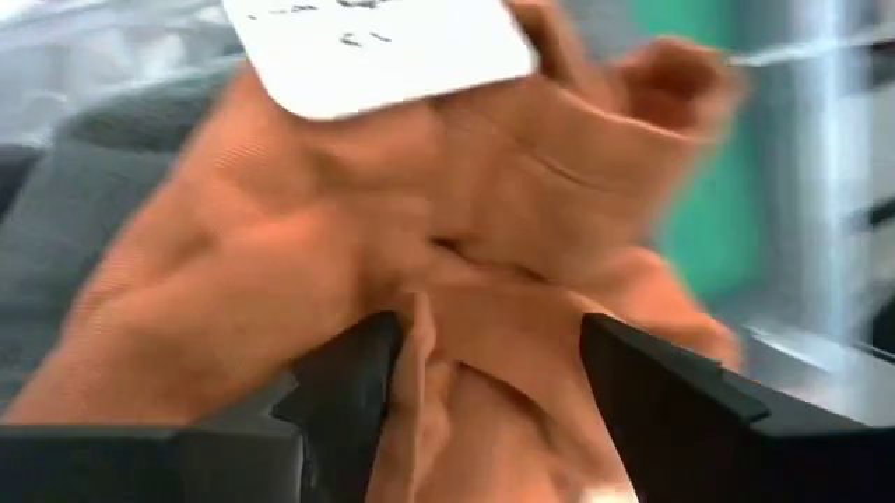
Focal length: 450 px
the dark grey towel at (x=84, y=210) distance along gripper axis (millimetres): 19
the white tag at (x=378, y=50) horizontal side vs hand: left
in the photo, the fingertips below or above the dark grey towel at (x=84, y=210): below
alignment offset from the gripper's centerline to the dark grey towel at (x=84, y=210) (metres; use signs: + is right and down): (-0.109, -0.025)
